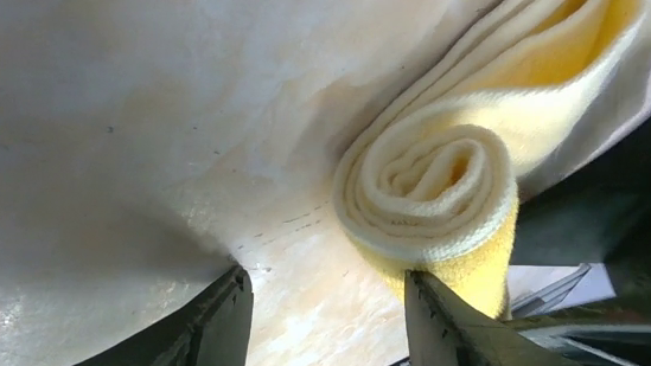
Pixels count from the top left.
From the jaws, how far left or right is the yellow towel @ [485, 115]?
A: left: 1.8 inches
B: right: 1.8 inches
B: right: 1.8 inches
How far is the yellow towel in front of your fingers, counting only the direction they point?
A: 0.9 inches
B: 0.5 inches
C: 1.4 inches
C: 1.4 inches
